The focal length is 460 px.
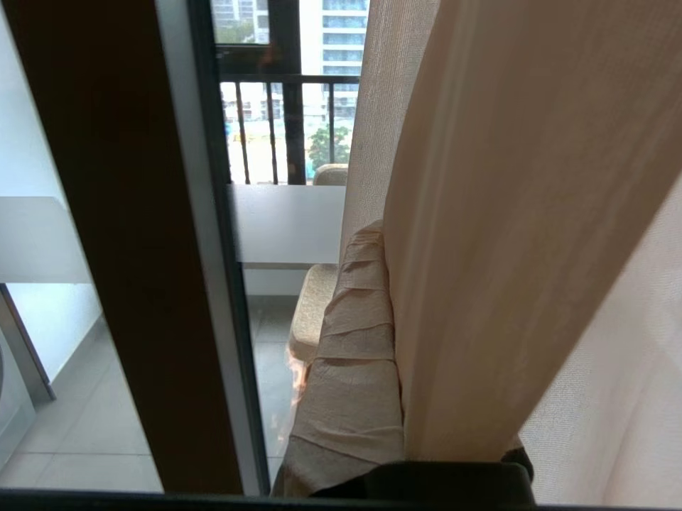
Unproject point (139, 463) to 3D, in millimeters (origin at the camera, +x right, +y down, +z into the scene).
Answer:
(-651, 674, 1488)

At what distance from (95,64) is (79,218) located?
111 mm

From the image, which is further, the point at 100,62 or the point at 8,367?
the point at 8,367

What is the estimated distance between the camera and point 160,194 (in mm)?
333

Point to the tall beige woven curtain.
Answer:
(531, 212)

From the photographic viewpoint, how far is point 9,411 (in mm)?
1432

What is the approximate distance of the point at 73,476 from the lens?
4.758ft

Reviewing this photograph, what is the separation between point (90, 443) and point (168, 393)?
4.595 feet

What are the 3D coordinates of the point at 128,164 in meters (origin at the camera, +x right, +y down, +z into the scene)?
(-0.147, -0.063, 0.320)

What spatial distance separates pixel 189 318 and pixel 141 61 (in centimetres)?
19.9

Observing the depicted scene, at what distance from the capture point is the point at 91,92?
0.296 metres

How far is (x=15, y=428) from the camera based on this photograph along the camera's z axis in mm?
1476

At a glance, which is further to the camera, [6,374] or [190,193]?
[6,374]

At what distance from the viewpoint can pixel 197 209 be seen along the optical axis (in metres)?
0.346

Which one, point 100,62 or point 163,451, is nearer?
point 100,62

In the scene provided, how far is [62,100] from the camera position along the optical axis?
29.7cm

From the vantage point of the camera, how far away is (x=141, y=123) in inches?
12.12

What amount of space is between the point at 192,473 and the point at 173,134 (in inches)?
14.03
